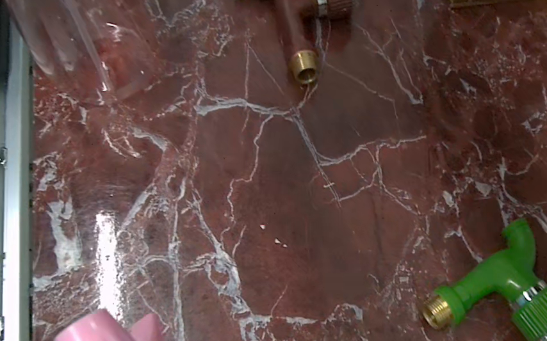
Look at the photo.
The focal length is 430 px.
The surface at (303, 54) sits 368 millimetres from the camera.
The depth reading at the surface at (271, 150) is 358 millimetres.
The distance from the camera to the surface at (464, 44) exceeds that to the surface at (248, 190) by 56 millimetres.
